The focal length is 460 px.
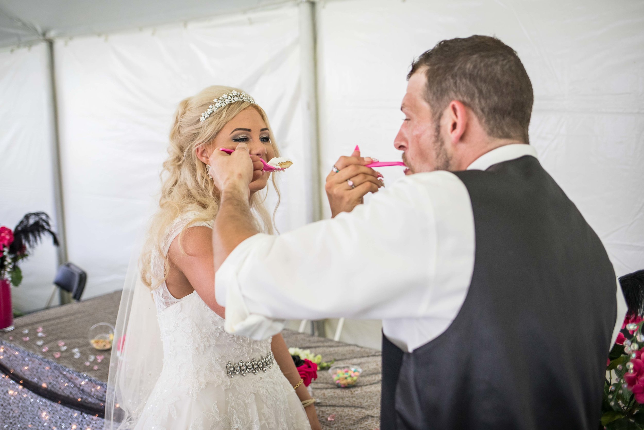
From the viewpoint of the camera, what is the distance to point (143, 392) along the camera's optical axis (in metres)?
1.91

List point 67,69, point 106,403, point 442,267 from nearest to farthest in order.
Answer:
point 442,267, point 106,403, point 67,69

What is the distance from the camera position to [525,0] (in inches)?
110

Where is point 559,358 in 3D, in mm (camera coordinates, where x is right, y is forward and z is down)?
(471, 915, 284)

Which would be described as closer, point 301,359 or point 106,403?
point 106,403

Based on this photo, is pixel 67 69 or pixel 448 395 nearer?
pixel 448 395

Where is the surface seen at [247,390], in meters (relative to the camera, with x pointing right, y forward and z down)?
(-0.26, 1.63, 0.62)

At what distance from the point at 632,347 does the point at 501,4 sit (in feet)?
7.77

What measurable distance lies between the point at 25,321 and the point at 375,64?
348 centimetres

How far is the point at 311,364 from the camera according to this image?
2266 millimetres

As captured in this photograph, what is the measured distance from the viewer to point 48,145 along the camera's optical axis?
5.21 metres

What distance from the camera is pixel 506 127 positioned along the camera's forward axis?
107cm

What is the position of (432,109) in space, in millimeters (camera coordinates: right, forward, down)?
(268, 1127, -257)

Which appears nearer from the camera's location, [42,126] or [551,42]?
[551,42]

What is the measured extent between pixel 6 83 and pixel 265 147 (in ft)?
15.9

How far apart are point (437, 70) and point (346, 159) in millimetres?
346

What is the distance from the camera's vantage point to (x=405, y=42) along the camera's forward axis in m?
3.25

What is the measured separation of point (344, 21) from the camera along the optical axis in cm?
349

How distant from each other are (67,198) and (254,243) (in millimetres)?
5219

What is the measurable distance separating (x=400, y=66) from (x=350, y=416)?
232cm

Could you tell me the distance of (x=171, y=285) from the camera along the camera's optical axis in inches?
65.1

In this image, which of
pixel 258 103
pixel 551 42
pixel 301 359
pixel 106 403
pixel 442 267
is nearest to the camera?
pixel 442 267

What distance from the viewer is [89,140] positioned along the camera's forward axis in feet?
16.7
